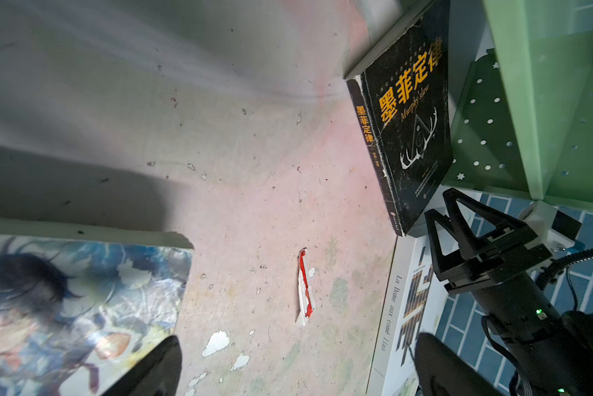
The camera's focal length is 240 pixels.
With respect to the black book, does a leftward slide of the gripper in the camera image move it away from it or toward it?

away from it

To push the black book off the farther of the photo's left and right edges, which side of it do I poke, left or right?

right

